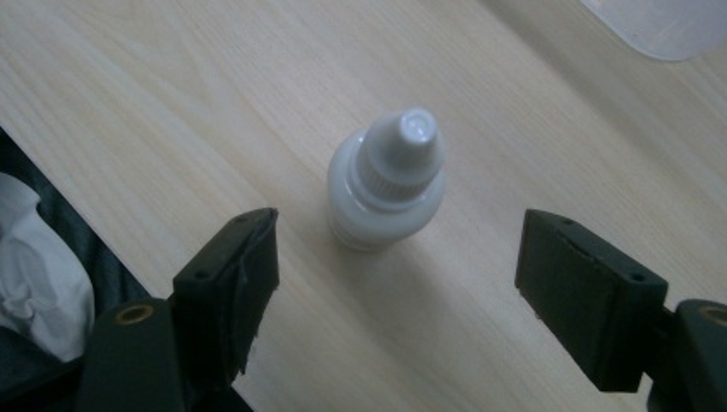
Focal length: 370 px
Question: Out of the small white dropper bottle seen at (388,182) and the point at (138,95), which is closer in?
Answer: the small white dropper bottle seen at (388,182)

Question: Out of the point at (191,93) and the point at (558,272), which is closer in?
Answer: the point at (558,272)

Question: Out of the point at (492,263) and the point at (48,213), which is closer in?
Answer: the point at (492,263)

